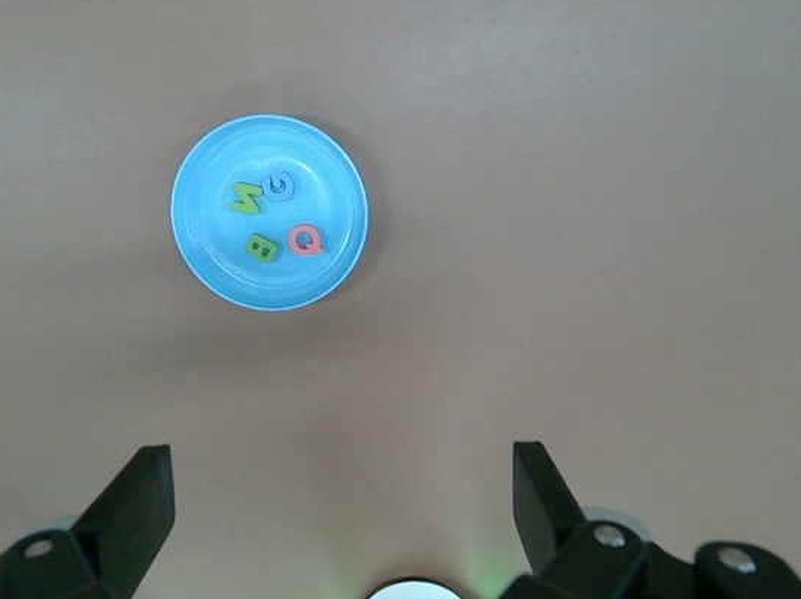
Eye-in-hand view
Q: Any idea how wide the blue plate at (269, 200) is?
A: 19.7 cm
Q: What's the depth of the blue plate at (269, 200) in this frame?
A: 59.6 cm
